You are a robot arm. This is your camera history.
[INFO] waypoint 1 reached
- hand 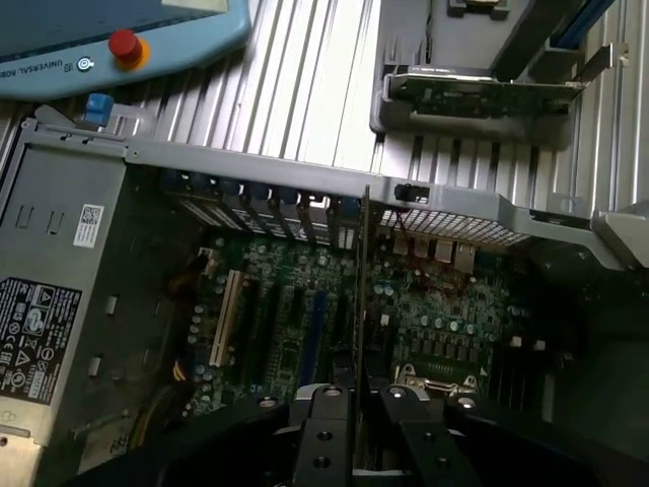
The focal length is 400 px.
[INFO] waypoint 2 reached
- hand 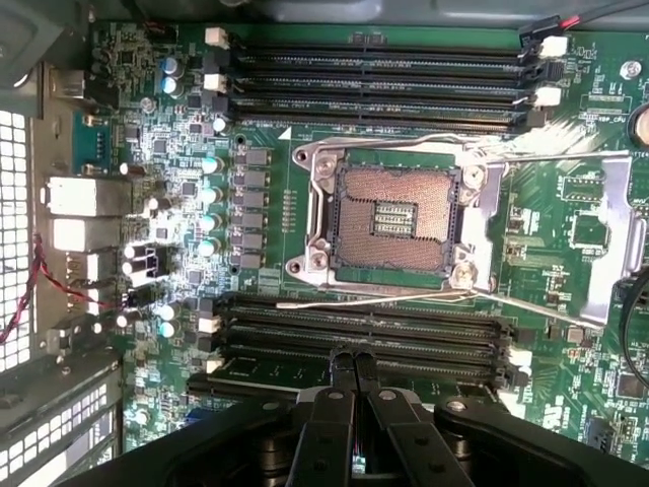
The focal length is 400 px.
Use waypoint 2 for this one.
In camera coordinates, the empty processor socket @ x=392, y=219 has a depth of 19.4 centimetres.
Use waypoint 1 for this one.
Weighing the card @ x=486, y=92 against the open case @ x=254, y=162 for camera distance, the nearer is the open case.
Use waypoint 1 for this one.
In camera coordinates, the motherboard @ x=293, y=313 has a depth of 36.6 centimetres.
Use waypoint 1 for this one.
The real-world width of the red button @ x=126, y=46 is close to 3.0 centimetres.
